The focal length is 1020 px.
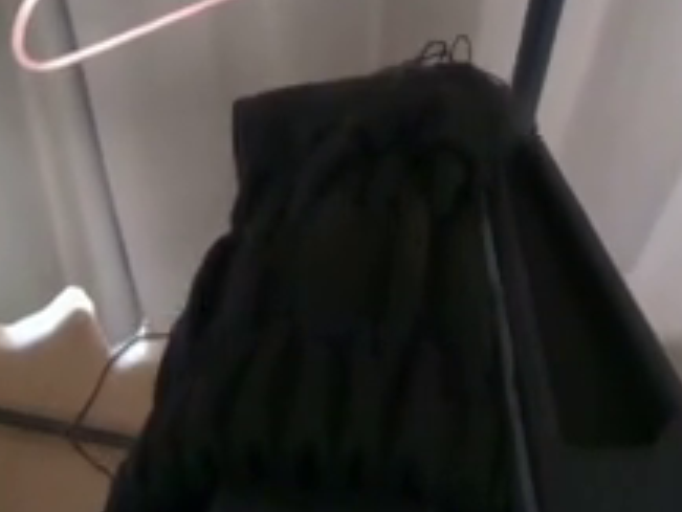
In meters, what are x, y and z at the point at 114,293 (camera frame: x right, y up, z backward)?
(-0.304, -0.048, -1.393)

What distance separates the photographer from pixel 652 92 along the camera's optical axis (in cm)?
97.3

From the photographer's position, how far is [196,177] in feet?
4.003

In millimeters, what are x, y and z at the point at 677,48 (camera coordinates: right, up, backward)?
(306, 189, -915)

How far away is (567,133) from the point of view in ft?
3.578

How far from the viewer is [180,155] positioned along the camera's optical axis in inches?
46.56

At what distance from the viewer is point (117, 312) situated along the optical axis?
143.3 centimetres

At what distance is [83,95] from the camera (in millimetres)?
1078

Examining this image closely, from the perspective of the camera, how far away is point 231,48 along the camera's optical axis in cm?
103.4

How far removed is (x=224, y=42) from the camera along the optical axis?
1.035 metres

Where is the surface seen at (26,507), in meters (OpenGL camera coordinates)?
(-0.414, -0.329, -1.384)

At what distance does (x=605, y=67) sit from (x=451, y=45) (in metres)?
0.165

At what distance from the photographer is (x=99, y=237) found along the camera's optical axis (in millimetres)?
1287
